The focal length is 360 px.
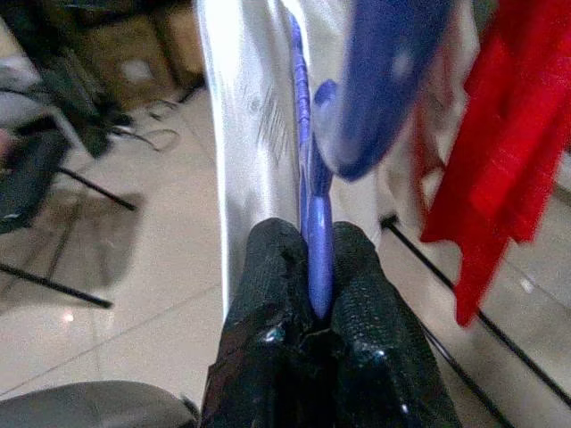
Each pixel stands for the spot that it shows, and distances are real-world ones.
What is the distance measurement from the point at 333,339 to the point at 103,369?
3.440ft

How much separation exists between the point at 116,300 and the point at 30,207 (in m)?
0.350

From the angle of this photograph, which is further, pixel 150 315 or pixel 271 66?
pixel 150 315

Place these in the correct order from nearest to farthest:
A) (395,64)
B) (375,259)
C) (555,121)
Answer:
(395,64) → (375,259) → (555,121)

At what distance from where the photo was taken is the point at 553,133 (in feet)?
1.142

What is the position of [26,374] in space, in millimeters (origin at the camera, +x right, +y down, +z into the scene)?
(-663, 423, 938)

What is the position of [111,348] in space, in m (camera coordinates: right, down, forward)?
(-0.456, 0.365, 0.955)

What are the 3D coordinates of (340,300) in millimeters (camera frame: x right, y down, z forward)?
(10, 16, 65)

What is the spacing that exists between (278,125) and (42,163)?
1056 mm

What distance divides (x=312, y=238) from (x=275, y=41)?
9.9 cm

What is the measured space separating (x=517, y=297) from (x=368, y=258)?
3.555 feet

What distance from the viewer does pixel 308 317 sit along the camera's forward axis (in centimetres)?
6.3

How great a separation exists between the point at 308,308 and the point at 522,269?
3.812 feet

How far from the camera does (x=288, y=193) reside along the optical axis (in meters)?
0.118

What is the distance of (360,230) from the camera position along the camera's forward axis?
89 mm

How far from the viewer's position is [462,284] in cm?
61.5

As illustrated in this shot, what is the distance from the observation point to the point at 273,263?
0.070 metres

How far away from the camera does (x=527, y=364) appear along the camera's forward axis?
0.832 meters

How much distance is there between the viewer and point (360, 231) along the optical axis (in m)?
0.089

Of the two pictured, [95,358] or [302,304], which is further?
[95,358]

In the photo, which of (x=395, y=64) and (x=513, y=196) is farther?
(x=513, y=196)

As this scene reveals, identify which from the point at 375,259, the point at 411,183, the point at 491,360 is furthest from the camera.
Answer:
the point at 491,360

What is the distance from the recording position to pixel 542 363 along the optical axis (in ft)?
2.742
